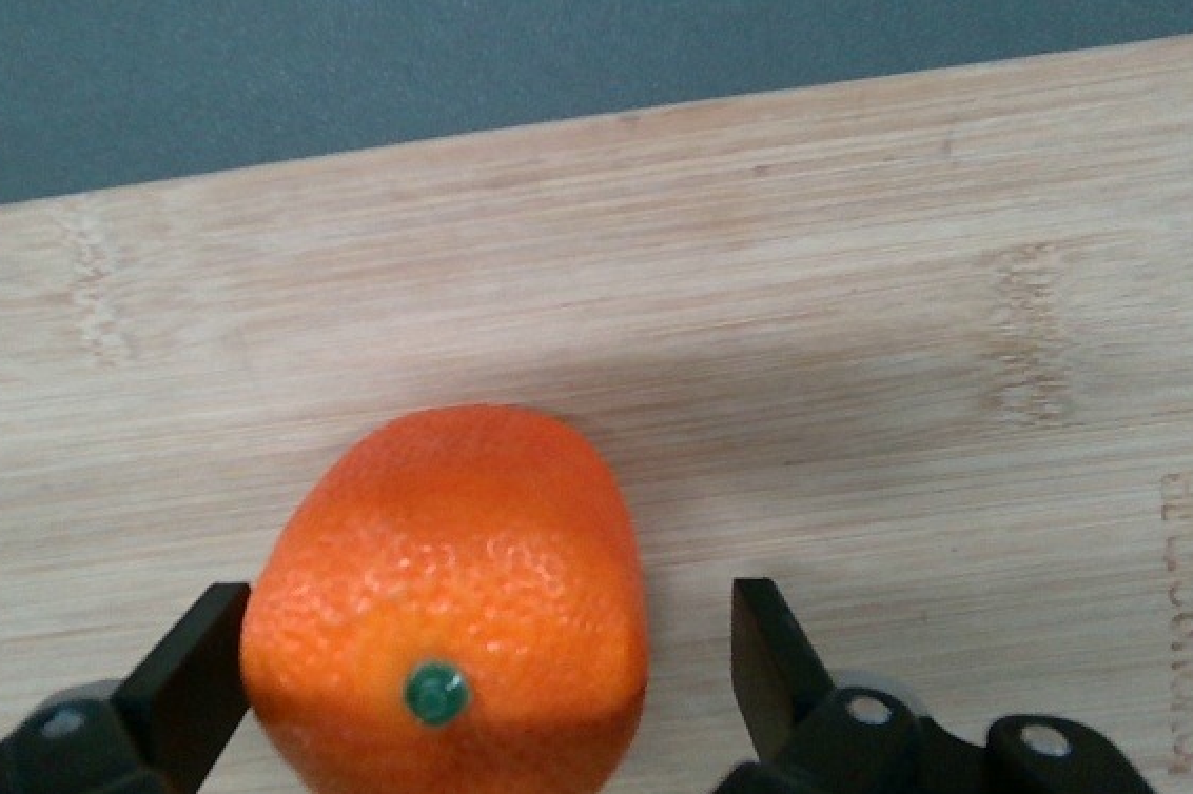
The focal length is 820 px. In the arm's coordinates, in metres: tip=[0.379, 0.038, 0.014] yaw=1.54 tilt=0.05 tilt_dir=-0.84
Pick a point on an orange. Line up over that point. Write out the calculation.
Orange: at (445, 651)
Where the gripper would land: (496, 633)
Error right in the image ≈ -0.001 m
Error up in the image ≈ 0.025 m (as if seen from straight overhead; perspective puts the point's pixel below the landing spot)
Image right, in the arm's axes = (cos(yaw), sin(yaw)) = (cos(1.54), sin(1.54)) = (0.031, 1.000)
Image up, in the arm's axes = (-sin(yaw), cos(yaw)) = (-1.000, 0.031)
Move = error right · image right + error up · image up = -0.001 · (0.031, 1.000) + 0.025 · (-1.000, 0.031) = (-0.025, 0.000) m
Target = tip + move = (0.379, 0.038) + (-0.025, 0.000) = (0.354, 0.038) m
Length of the move = √((-0.025)² + 0.000²) = 0.025 m
Lined up already (within 0.02 m)? 0.025 ≥ 0.02, so no
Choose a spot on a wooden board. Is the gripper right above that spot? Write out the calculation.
Wooden board: at (875, 335)
Where the gripper would land: (496, 633)
Error right in the image ≈ 0.076 m
Error up in the image ≈ 0.058 m
Image right, in the arm's axes = (cos(yaw), sin(yaw)) = (cos(1.54), sin(1.54)) = (0.031, 1.000)
Image up, in the arm's axes = (-sin(yaw), cos(yaw)) = (-1.000, 0.031)
Move = error right · image right + error up · image up = 0.076 · (0.031, 1.000) + 0.058 · (-1.000, 0.031) = (-0.056, 0.078) m
Target = tip + move = (0.379, 0.038) + (-0.056, 0.078) = (0.323, 0.116) m
Length of the move = √((-0.056)² + 0.078²) = 0.096 m
Lined up (within 0.02 m)? 0.096 ≥ 0.02, so no
